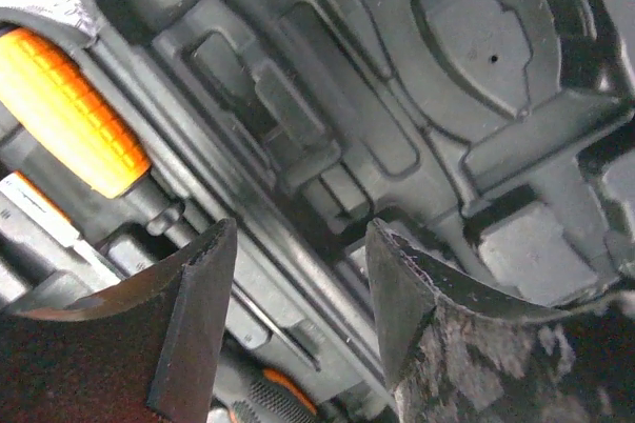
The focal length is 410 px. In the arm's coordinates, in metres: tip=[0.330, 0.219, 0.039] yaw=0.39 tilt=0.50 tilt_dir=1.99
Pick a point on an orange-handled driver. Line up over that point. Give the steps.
Orange-handled driver: pixel (32, 76)
Going straight down, the gripper lands at: (300, 208)
Error right in the image ≈ -0.088 m
Error up in the image ≈ 0.055 m
Image right, in the arm's axes = (cos(yaw), sin(yaw)) = (cos(0.39), sin(0.39)) = (0.925, 0.380)
Image up, in the arm's axes = (-sin(yaw), cos(yaw)) = (-0.380, 0.925)
Move = error right · image right + error up · image up = -0.088 · (0.925, 0.380) + 0.055 · (-0.380, 0.925) = (-0.102, 0.017) m
Target = tip + move = (0.330, 0.219) + (-0.102, 0.017) = (0.228, 0.236) m
Distance to move = √((-0.102)² + 0.017²) = 0.103 m
Lined up before moving (within 0.02 m)? 0.103 ≥ 0.02, so no
